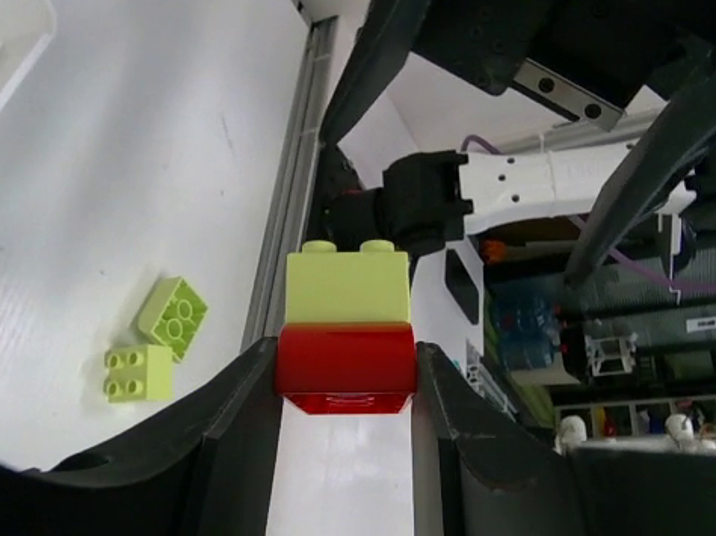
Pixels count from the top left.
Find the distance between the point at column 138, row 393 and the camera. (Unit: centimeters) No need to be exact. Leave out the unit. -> 33
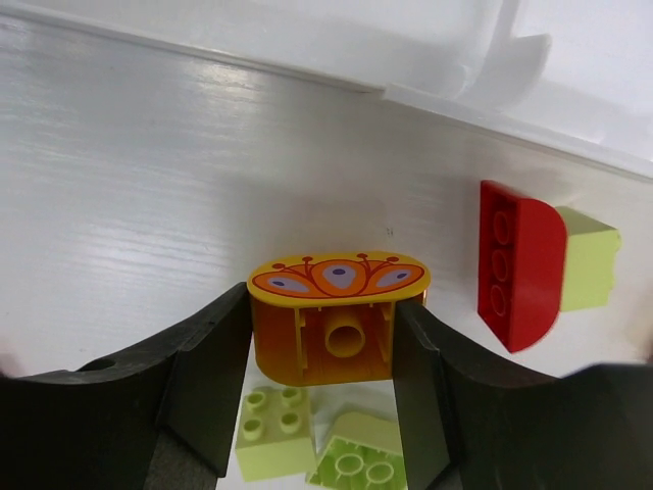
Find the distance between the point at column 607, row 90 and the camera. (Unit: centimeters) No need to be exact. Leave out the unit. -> 15
